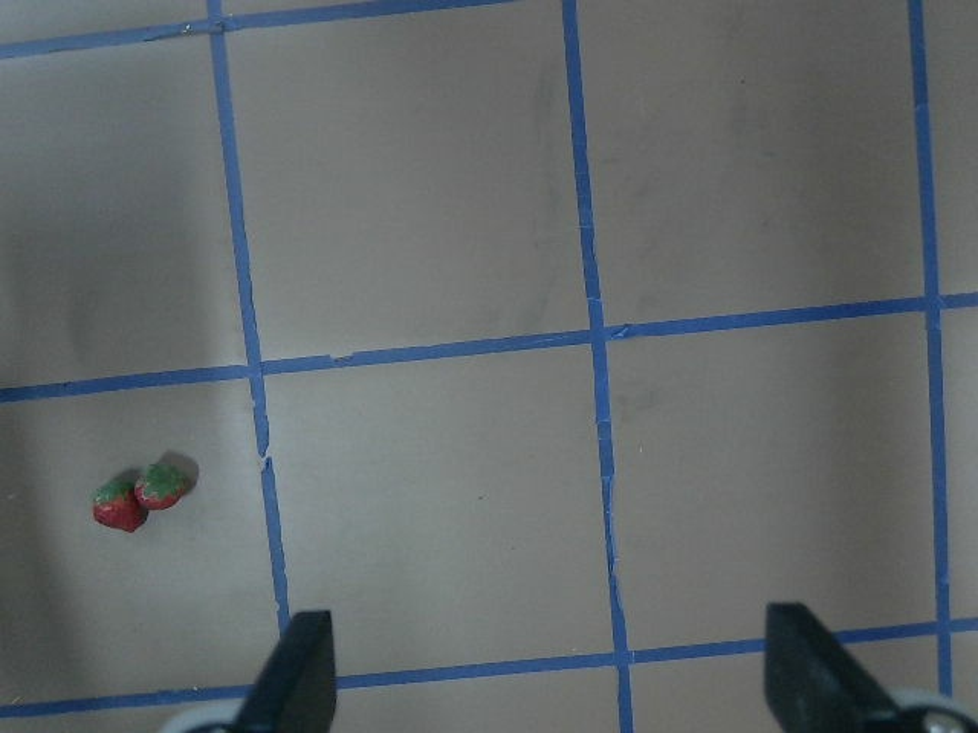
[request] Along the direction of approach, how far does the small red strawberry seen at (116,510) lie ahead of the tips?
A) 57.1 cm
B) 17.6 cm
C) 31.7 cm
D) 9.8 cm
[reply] C) 31.7 cm
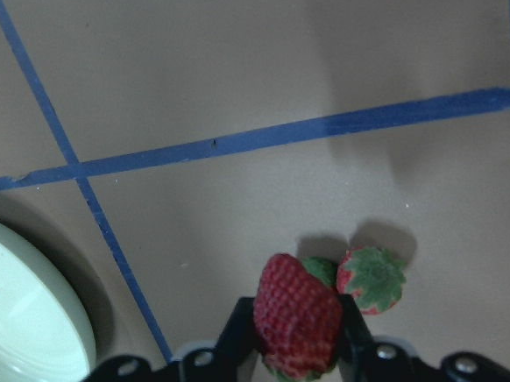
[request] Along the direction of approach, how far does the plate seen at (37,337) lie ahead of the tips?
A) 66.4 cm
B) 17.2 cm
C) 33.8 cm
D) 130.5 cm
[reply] B) 17.2 cm
